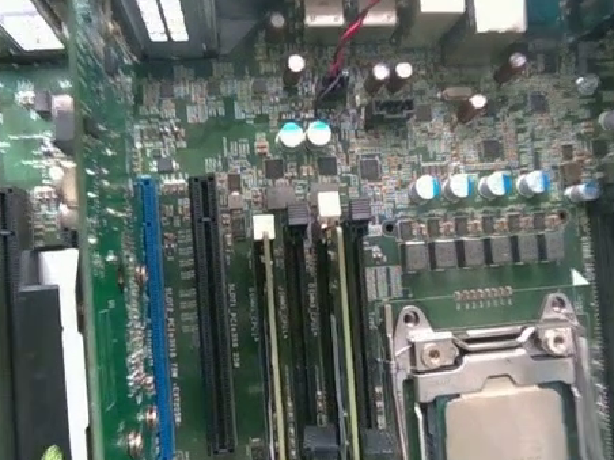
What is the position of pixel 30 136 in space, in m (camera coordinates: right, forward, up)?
(-0.091, 0.179, 0.031)

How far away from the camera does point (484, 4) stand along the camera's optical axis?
0.558 ft

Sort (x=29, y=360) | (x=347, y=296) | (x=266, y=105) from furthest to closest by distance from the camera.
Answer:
(x=266, y=105), (x=347, y=296), (x=29, y=360)

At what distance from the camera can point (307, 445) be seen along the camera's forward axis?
12.9 centimetres

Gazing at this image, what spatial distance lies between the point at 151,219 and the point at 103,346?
63 mm

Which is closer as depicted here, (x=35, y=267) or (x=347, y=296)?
(x=35, y=267)

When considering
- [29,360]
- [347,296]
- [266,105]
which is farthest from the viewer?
[266,105]

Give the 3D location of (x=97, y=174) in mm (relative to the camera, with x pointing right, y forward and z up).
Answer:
(-46, 118, 12)

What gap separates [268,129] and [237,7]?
0.139 feet

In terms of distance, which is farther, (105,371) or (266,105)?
(266,105)

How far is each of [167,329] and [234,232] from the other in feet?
0.128

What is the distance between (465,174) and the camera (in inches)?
7.69

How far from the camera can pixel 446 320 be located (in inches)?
7.46

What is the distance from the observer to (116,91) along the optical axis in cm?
14.3

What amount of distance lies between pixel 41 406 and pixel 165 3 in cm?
10.8

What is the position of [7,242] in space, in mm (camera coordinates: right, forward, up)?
(-94, 168, -4)

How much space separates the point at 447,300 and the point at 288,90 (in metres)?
0.093

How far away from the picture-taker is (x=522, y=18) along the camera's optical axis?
171 millimetres

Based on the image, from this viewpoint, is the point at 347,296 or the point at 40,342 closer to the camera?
the point at 40,342

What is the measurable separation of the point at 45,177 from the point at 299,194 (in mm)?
84

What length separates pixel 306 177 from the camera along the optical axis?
189 millimetres

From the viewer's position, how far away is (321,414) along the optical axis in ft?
0.565

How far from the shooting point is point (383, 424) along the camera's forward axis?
183 millimetres
